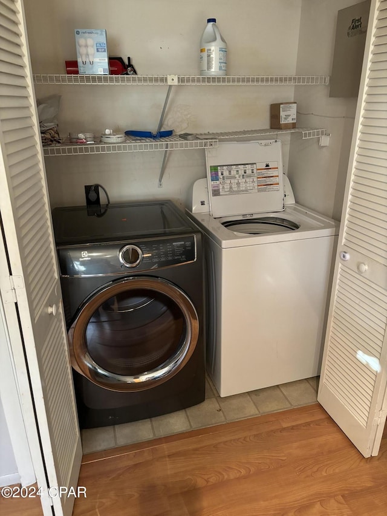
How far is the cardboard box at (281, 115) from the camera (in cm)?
220.3
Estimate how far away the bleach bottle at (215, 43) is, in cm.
187.5
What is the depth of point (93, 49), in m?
1.673
